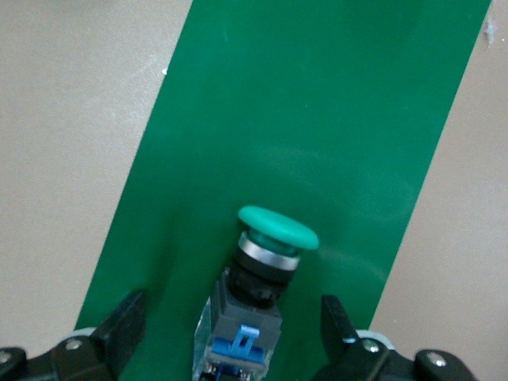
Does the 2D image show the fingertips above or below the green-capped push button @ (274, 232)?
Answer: below
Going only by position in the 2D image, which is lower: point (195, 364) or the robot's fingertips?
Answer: point (195, 364)
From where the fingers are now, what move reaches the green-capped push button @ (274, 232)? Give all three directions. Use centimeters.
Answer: 1.8 cm to the right / 4.6 cm up / 2.7 cm back
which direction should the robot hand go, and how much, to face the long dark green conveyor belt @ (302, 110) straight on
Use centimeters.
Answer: 3.4 cm to the right / 10.1 cm up
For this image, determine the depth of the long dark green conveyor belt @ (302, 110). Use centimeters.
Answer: 15.4 cm
